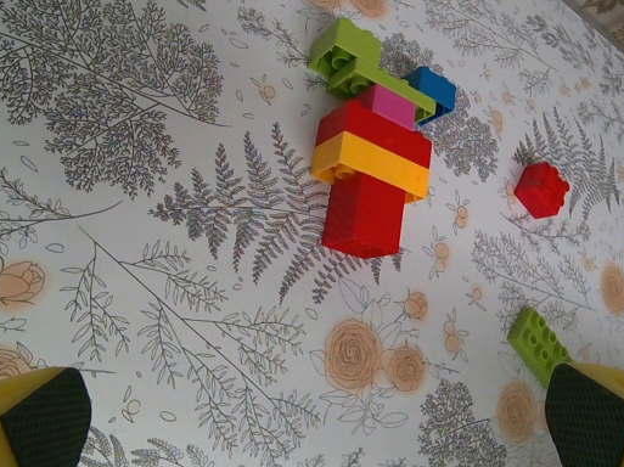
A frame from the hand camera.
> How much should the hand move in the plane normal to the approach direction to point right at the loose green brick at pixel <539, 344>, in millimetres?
right: 166 mm, down: 162 mm
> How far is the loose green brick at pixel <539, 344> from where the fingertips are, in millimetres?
305 mm
